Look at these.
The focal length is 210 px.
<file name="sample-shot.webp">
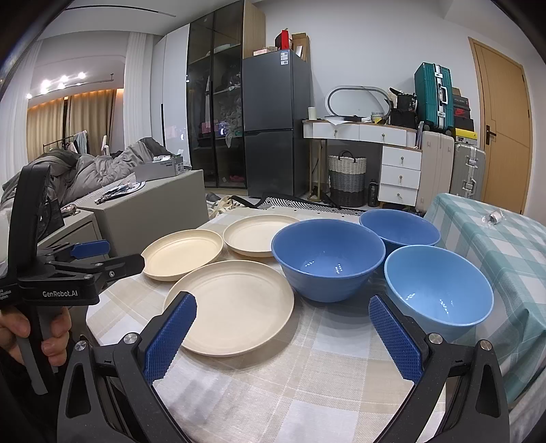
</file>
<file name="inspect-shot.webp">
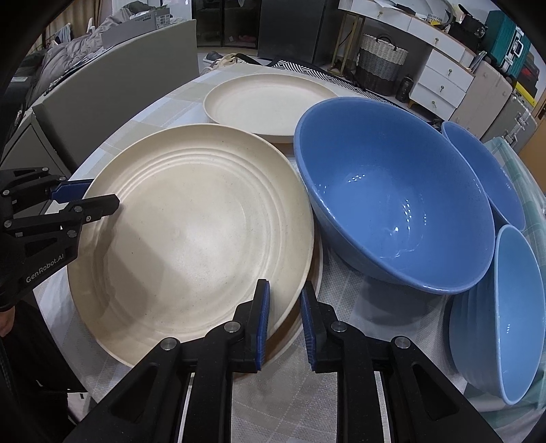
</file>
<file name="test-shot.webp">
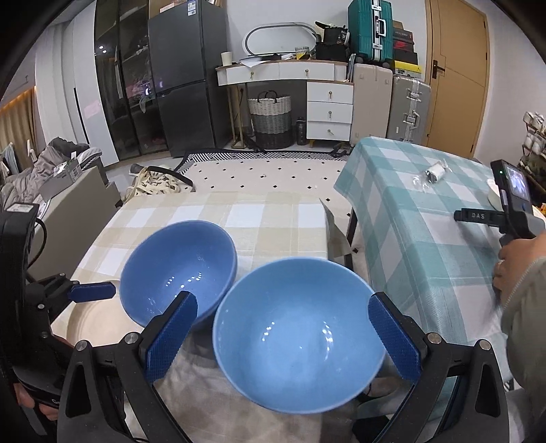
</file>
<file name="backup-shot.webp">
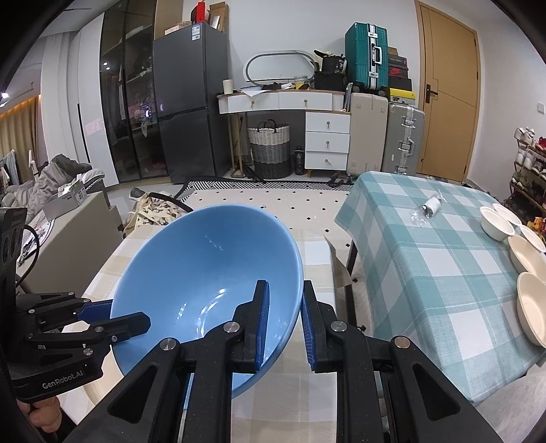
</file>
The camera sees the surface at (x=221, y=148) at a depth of one hundred sixty-six centimetres.
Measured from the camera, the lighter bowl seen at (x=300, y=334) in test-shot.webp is twenty-three centimetres away.
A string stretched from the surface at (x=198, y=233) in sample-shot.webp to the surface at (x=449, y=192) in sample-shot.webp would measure one hundred eighty-three centimetres.
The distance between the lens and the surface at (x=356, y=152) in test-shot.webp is fifty-five centimetres.
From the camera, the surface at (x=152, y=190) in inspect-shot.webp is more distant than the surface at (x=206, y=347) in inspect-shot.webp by ten centimetres.
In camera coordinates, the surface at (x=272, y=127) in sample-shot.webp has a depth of one hundred sixty-five centimetres.
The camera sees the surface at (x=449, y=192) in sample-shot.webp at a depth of one hundred thirty-one centimetres.
